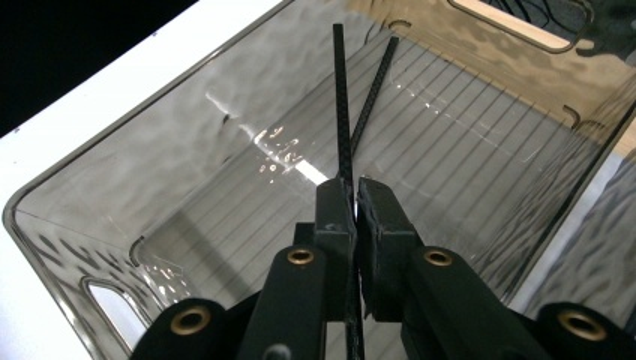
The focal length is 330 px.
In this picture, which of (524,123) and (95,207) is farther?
(524,123)

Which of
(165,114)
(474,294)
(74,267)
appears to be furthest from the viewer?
(165,114)

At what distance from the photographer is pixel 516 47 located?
0.209 m

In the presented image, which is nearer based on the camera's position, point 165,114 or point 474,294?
point 474,294

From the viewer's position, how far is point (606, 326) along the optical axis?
0.053m

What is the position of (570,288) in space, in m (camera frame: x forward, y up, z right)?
(0.165, -0.056, 0.129)

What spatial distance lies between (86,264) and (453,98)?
0.227 m

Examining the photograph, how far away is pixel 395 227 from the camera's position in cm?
7.4

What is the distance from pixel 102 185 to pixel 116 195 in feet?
0.037

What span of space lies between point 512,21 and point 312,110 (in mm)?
139

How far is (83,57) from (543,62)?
0.344 metres

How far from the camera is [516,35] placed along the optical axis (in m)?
0.206

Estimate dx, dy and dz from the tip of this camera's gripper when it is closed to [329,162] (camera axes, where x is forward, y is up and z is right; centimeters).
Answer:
(9.3, 1.7, -0.2)

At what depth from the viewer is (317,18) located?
0.634 ft

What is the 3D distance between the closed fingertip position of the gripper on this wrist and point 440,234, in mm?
93

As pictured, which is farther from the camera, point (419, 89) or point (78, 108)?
point (78, 108)

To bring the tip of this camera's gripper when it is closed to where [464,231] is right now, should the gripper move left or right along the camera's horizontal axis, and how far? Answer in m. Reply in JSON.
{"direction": "right", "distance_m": 0.072}

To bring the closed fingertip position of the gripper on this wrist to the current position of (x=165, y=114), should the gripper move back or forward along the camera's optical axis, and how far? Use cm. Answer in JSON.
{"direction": "forward", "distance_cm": 4.2}

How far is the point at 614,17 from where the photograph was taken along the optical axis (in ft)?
0.531

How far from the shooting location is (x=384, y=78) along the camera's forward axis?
23.0 cm

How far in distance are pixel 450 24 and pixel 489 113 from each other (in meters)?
0.070

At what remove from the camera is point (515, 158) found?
19.6cm

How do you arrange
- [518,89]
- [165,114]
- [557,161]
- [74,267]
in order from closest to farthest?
[74,267], [165,114], [557,161], [518,89]

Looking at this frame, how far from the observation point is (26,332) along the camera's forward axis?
180 mm

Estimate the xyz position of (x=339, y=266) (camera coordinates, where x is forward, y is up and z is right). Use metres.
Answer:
(0.075, -0.020, 0.005)

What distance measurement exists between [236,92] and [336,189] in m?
0.113

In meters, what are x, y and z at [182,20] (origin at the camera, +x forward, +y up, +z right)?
(0.277, 0.136, -0.115)
